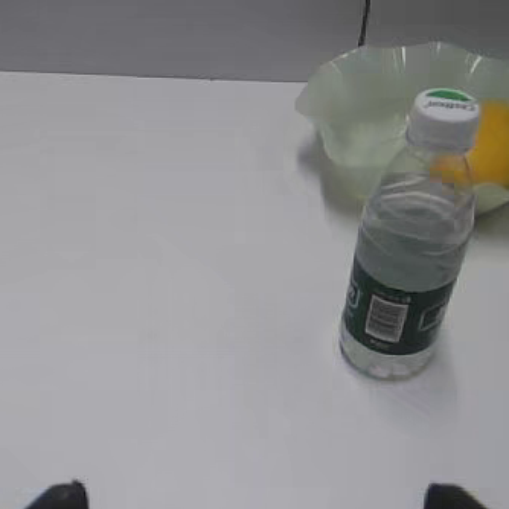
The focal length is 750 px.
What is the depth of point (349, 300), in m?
0.440
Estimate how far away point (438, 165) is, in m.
0.366
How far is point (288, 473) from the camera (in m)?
0.412
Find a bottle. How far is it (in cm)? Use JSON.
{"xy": [419, 214], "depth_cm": 37.6}
